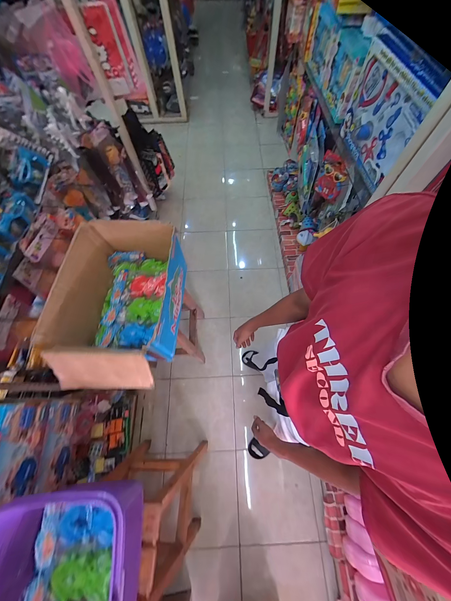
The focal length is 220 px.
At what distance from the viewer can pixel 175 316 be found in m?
0.758

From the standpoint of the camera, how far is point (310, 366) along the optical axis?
0.987ft

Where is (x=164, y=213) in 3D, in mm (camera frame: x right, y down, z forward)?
(-525, -750, 1878)

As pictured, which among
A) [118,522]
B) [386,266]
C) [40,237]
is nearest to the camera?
[386,266]

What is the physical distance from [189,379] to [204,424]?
10.53 inches

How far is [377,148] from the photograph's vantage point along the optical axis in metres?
0.687

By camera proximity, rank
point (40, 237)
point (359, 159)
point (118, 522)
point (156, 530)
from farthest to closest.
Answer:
point (40, 237) → point (359, 159) → point (156, 530) → point (118, 522)

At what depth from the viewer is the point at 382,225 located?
0.719ft

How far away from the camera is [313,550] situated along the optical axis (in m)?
1.016

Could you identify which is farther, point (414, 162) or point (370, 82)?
point (370, 82)

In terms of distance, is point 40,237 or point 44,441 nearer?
point 44,441

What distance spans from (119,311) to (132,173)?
1154 mm

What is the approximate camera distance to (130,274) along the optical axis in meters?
0.856

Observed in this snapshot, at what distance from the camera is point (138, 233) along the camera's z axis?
0.768 meters

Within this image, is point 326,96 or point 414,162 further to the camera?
point 326,96

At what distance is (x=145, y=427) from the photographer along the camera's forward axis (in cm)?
130.4

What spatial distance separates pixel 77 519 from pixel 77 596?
13.6cm

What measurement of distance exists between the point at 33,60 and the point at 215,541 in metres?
2.108

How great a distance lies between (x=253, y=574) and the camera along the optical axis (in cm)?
108.2

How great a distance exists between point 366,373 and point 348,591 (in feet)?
4.727

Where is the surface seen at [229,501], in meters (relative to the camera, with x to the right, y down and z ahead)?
(0.022, 1.046, 1.135)

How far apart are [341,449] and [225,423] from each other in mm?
1151

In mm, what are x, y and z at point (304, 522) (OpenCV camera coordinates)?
(389, 1095, 1062)
